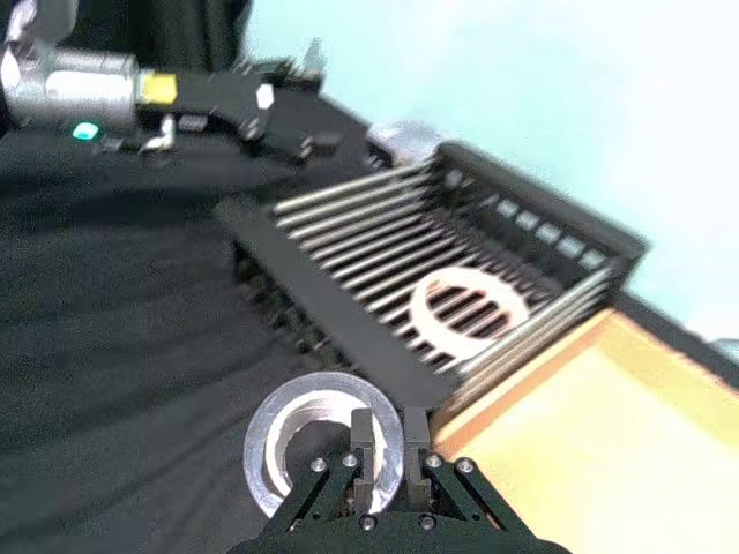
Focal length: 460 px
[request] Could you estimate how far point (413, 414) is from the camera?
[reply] about 17.0 cm
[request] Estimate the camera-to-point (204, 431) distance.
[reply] about 28.6 cm
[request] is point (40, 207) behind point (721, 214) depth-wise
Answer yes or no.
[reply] yes
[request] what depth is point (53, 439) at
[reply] about 27.1 cm
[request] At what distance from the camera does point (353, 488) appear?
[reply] about 14.8 cm
